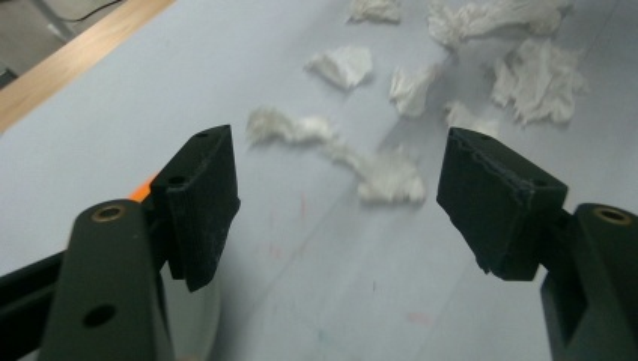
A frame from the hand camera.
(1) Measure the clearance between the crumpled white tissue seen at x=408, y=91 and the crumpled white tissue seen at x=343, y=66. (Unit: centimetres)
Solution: 2.1 cm.
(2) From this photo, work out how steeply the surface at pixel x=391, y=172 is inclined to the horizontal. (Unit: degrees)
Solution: 2 deg.
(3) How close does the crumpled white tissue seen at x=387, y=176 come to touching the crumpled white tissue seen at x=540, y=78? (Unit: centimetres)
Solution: 8.4 cm.
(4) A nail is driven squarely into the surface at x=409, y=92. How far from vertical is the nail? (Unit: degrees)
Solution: 3 deg.
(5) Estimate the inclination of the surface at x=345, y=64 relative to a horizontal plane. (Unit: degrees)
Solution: 3 deg.
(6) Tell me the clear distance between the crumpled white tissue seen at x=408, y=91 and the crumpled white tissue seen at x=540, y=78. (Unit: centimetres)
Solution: 4.3 cm.
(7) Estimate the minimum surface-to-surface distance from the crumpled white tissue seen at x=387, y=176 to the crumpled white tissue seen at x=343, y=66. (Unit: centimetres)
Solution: 5.5 cm.
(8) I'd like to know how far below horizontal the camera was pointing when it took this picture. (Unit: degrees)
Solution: 62 deg.
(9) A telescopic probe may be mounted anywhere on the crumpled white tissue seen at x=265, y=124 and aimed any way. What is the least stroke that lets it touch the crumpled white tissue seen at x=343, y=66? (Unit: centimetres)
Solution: 3.9 cm.
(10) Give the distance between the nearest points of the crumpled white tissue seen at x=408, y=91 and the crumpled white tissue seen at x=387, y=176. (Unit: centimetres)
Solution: 3.4 cm.
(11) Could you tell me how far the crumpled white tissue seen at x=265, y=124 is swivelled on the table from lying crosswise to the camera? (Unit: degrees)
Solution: 2 deg.
